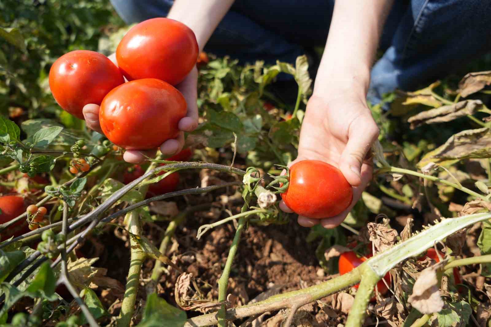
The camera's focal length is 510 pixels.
### What's the red tomato near (142,114)'s width?
About 6.4 cm

### whats closer to the camera the green stem near (431,178) or the dried leaf near (446,113)
The green stem

### Please report the distance between the lens and the red tomato near (142,114).
About 45.4 cm

### So how long's the dried leaf near (446,113)?
About 9.1 cm

